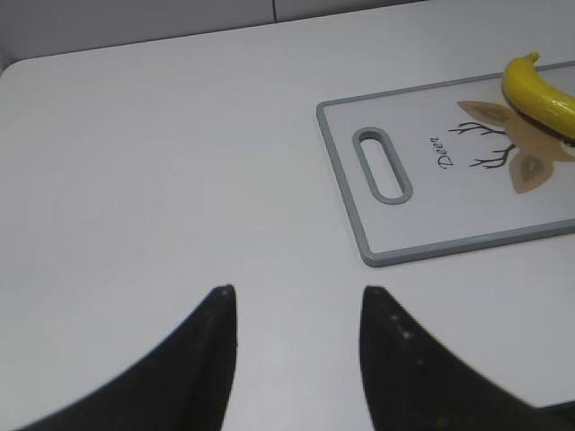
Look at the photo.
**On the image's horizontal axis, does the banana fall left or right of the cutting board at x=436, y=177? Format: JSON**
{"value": "right"}

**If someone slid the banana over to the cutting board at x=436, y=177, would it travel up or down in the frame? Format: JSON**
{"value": "down"}

